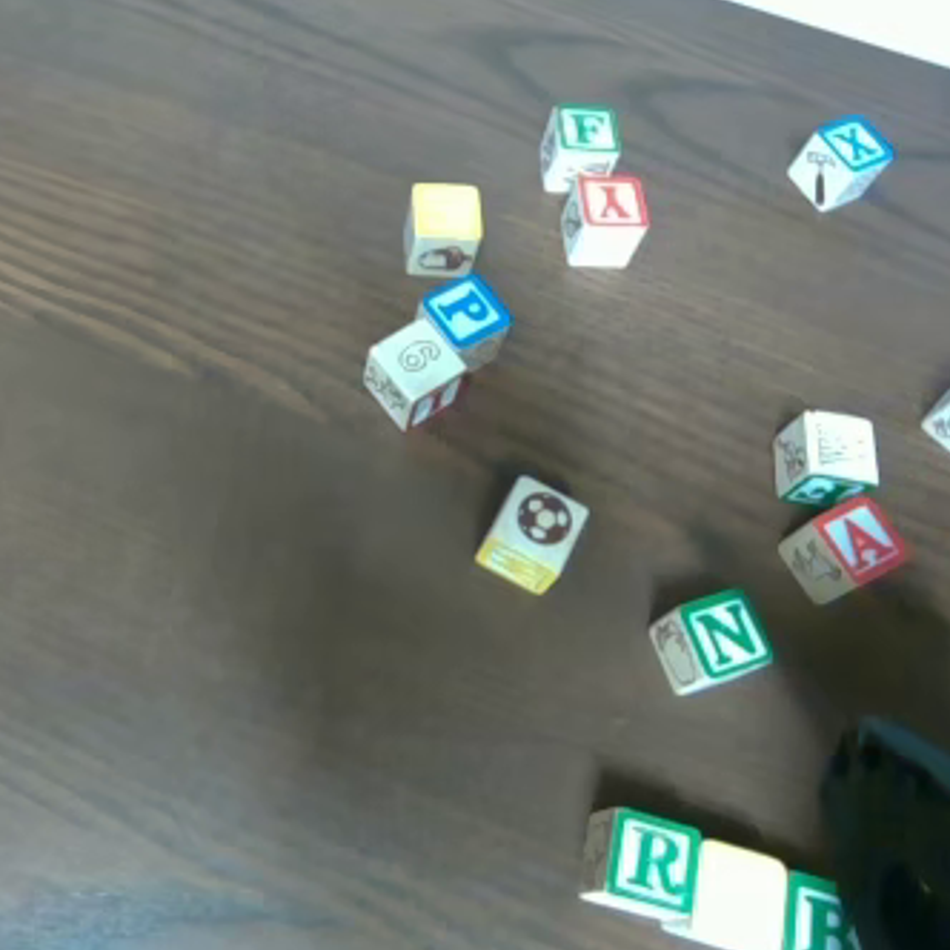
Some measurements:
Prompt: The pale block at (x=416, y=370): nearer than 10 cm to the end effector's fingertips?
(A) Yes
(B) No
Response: B

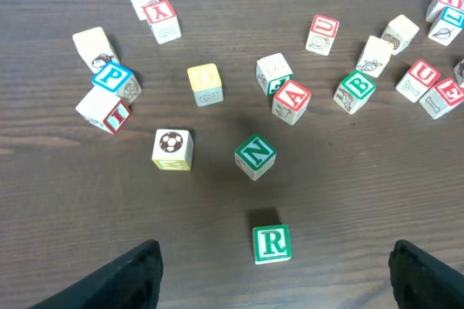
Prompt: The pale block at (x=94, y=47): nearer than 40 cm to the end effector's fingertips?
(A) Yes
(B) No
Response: A

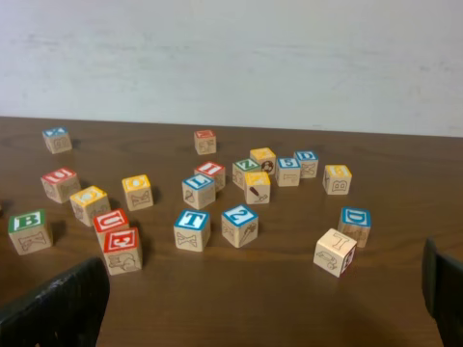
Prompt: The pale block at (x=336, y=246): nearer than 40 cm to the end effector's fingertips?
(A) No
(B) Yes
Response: B

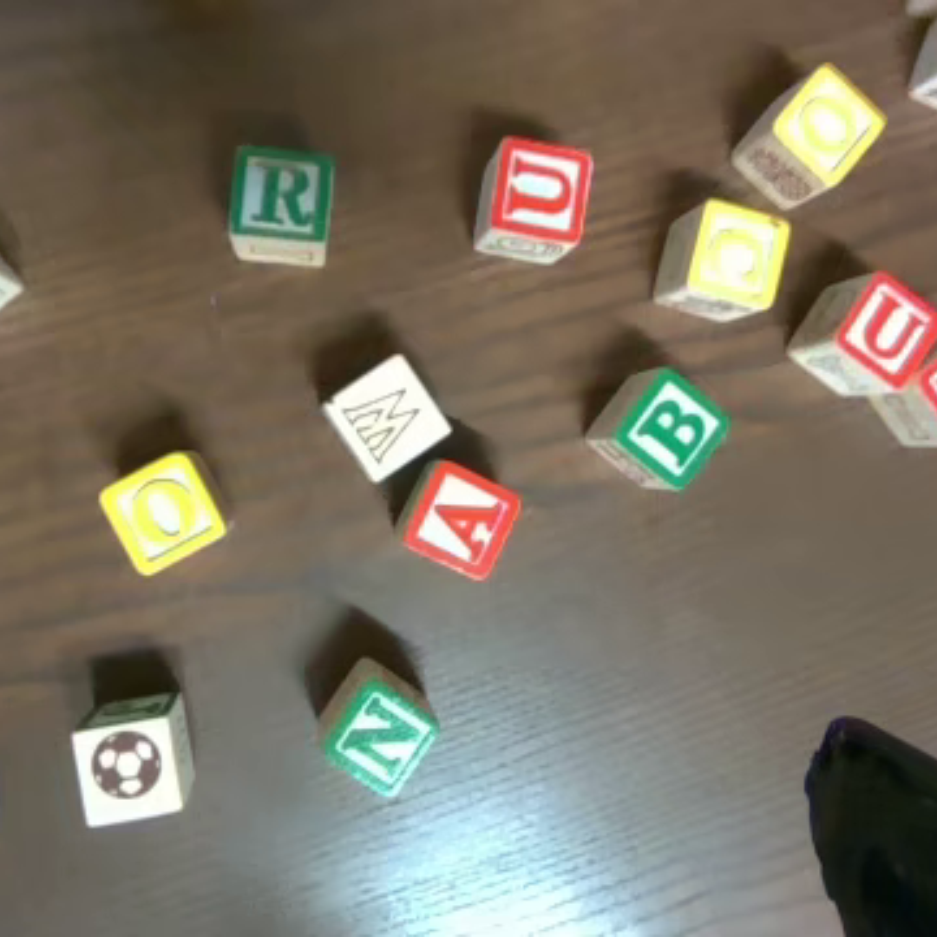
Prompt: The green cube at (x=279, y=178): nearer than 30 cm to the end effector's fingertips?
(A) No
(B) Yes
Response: B

